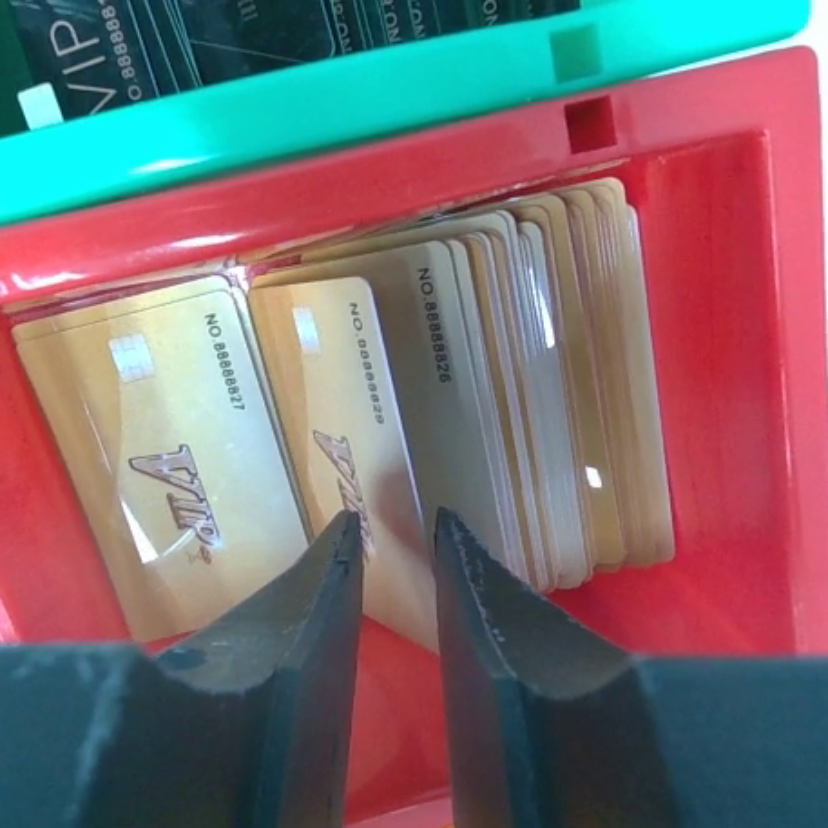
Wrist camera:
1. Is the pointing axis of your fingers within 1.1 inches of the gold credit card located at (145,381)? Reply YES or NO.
NO
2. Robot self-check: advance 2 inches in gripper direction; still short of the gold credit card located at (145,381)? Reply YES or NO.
NO
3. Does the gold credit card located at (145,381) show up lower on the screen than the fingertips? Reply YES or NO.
NO
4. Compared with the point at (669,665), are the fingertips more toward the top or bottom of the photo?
top
